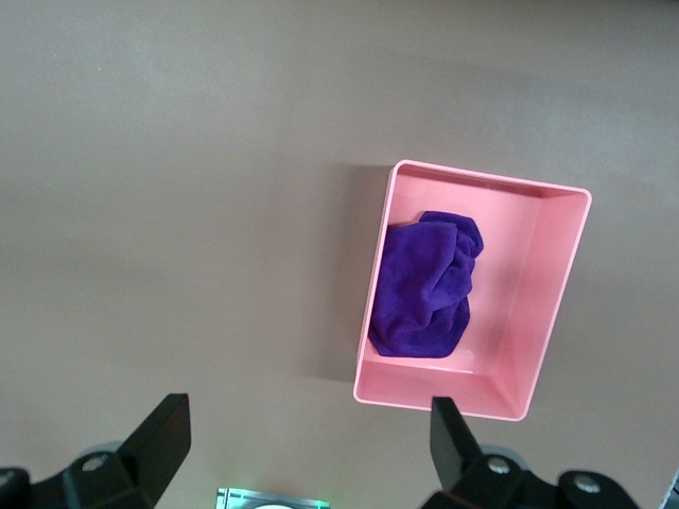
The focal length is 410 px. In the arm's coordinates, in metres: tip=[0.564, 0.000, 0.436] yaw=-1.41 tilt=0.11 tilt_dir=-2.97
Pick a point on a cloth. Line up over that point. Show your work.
Cloth: at (420, 308)
Spot straight below the gripper: (330, 230)
Gap right in the picture ≈ 0.128 m
Gap up in the picture ≈ -0.110 m
Picture right, in the arm's axes = (cos(yaw), sin(yaw)) = (cos(-1.41), sin(-1.41)) = (0.160, -0.987)
Picture up, in the arm's axes = (-sin(yaw), cos(yaw)) = (0.987, 0.160)
Move = gap right × picture right + gap up × picture up = 0.128 × (0.160, -0.987) + (-0.110) × (0.987, 0.160) = (-0.088, -0.144) m
New position = tip + move = (0.564, 0.000) + (-0.088, -0.144) = (0.476, -0.144) m
Distance to move = √((-0.088)² + (-0.144)²) = 0.169 m
Already lined up (within 0.02 m)? 0.169 ≥ 0.02, so no
